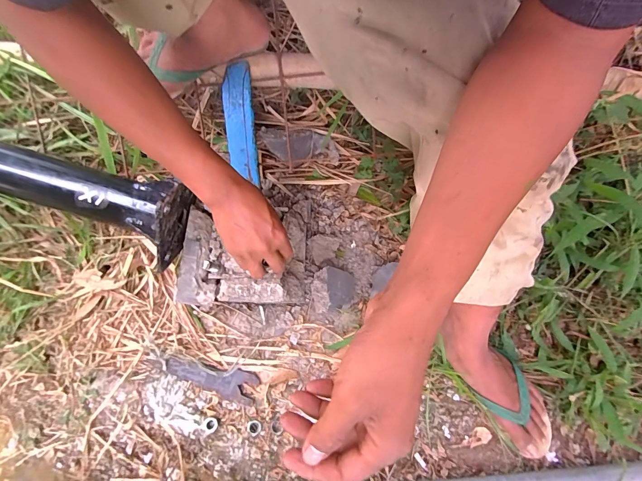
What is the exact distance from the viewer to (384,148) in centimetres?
66.2

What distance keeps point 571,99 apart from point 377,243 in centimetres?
48.2

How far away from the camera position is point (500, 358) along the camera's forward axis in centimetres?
61.9

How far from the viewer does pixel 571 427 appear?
0.604 metres

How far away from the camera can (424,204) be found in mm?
264

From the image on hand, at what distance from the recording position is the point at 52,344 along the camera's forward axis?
2.050 feet

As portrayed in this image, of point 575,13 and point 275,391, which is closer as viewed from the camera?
point 575,13

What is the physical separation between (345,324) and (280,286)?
0.571 feet

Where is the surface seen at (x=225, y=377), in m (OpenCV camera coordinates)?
(-0.180, 0.258, 0.619)

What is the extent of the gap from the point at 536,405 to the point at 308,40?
2.350 feet

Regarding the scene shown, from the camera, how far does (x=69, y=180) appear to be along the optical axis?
541 millimetres

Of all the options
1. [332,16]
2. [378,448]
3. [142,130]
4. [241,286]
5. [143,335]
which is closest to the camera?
[378,448]

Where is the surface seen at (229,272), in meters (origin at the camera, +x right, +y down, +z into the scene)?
(-0.162, 0.057, 0.582)

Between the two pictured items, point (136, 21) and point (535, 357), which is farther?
point (535, 357)

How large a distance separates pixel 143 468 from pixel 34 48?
0.660m

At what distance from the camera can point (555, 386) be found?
62.6 cm

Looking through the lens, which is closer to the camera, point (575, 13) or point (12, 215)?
point (575, 13)

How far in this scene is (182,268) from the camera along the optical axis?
0.571 metres

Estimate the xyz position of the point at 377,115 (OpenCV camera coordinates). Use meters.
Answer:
(0.074, -0.163, 0.432)

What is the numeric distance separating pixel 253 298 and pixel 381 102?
1.200 ft

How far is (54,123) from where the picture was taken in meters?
0.629

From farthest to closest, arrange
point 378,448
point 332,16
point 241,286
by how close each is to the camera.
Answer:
1. point 241,286
2. point 332,16
3. point 378,448

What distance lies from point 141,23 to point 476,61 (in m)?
0.430
